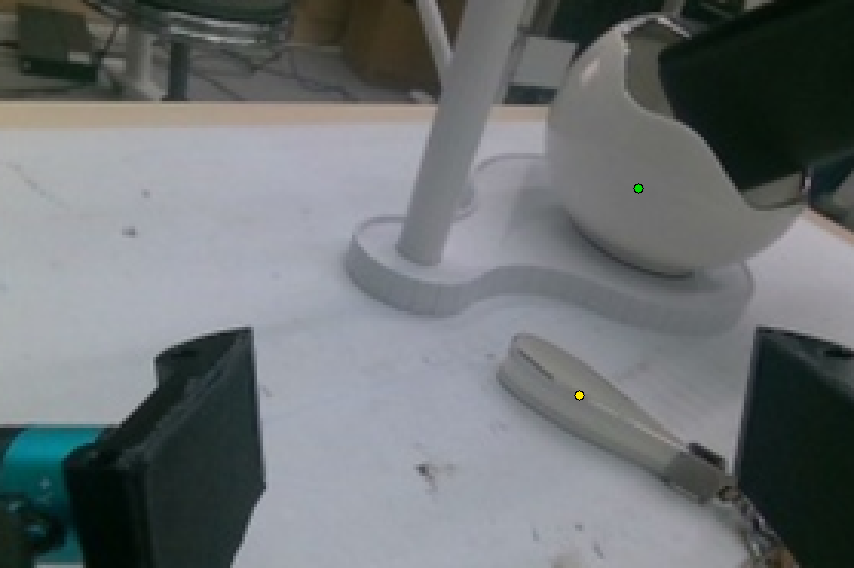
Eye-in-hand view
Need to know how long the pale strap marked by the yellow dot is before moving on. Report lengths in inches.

It comes to about 3.4 inches.

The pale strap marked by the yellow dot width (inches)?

Around 0.8 inches, I'd say.

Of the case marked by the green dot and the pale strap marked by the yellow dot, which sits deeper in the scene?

That's the case.

